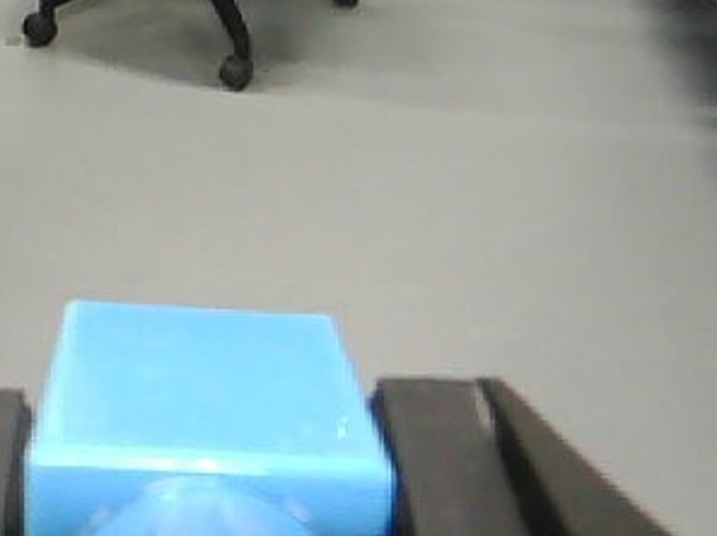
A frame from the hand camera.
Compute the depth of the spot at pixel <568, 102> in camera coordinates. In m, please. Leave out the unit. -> 2.121
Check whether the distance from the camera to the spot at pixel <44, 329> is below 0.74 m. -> no
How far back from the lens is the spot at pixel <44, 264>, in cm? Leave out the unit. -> 165.5
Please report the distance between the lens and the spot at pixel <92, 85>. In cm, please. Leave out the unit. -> 198.1
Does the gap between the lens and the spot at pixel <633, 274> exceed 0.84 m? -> yes
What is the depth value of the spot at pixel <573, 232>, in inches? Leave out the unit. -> 73.3
